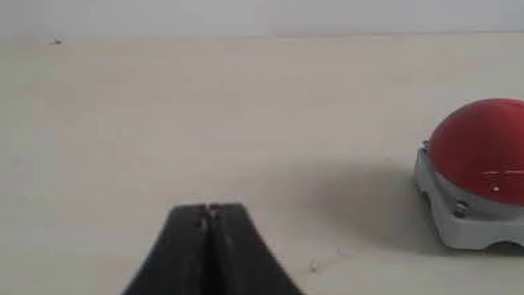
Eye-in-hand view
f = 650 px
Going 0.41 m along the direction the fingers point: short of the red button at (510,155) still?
nope

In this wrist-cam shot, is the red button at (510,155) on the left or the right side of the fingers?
right

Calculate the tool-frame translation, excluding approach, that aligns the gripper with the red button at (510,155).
0.180 m to the right and 0.105 m down

